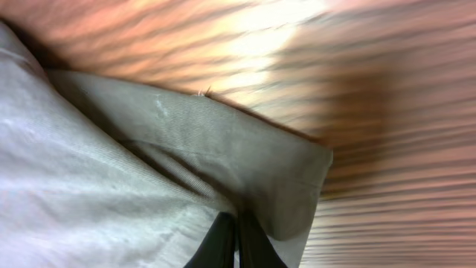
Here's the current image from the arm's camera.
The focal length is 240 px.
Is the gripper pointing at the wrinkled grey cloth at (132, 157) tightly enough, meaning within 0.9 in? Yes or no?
No.
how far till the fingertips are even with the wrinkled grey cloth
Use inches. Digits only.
1.2
